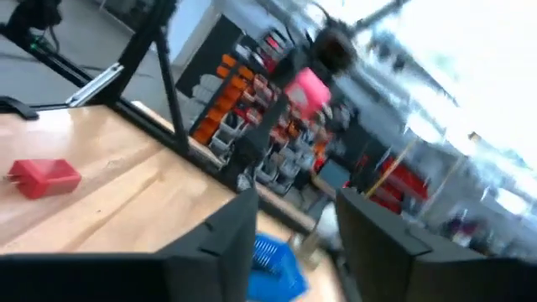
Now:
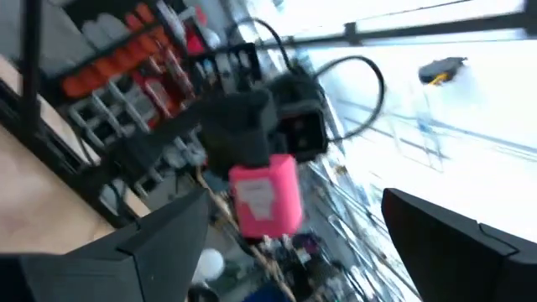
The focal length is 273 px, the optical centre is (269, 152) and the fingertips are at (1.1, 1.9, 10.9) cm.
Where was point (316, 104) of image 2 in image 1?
[336, 32]
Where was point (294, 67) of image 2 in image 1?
[329, 21]
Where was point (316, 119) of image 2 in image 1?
[338, 45]
